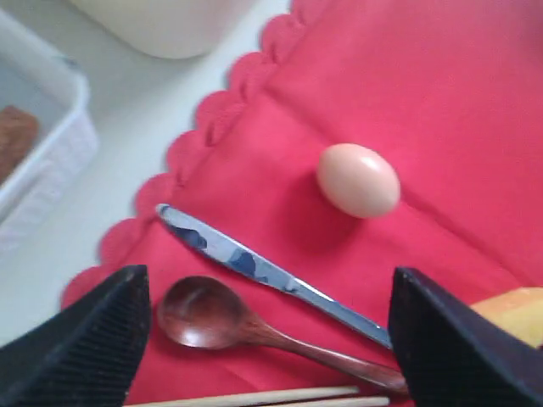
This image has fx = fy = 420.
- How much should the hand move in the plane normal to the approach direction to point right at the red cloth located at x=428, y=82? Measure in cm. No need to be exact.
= 12 right, 3 up
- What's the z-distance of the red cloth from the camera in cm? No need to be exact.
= 31
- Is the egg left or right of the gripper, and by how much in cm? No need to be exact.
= 5 right
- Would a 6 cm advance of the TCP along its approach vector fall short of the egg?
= yes
